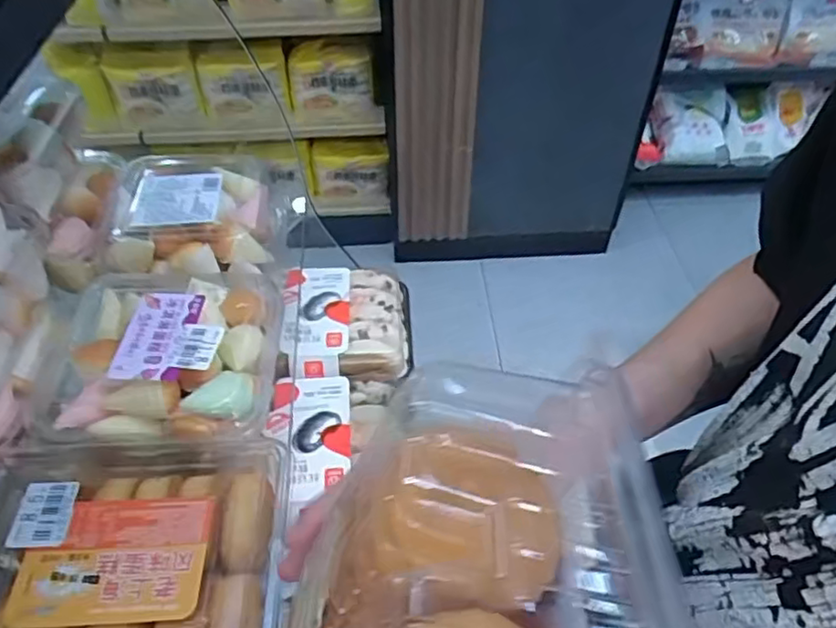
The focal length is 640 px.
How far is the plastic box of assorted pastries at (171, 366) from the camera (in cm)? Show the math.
Opposite edges: (37, 375), (274, 373)
Actual size ≈ 17.0 cm
Apparent size = √((274 - 37)² + (375 - 373)²) = 237 px
Depth = focal length × actual size / apparent size = 640 × 17.0 / 237 = 45.9 cm
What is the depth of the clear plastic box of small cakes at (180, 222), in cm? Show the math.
Opposite edges: (111, 215), (278, 215)
Actual size ≈ 14.5 cm
Apparent size = 278 - 111 = 167 px
Depth = focal length × actual size / apparent size = 640 × 14.5 / 167 = 55.6 cm
